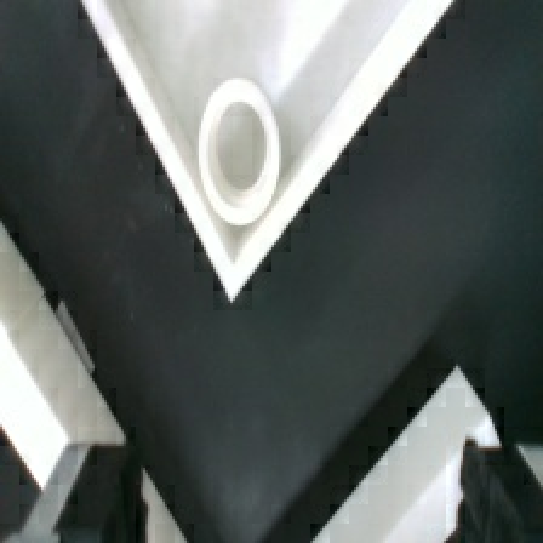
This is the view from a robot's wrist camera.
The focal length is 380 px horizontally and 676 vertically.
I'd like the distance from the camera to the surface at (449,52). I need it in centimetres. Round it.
About 19 cm

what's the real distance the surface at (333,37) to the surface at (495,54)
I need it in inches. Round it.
About 3 in

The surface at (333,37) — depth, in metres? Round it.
About 0.18 m

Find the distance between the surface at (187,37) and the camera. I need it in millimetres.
About 181 mm

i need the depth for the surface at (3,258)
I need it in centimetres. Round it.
About 19 cm

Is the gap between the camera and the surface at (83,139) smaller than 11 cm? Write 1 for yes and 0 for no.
0

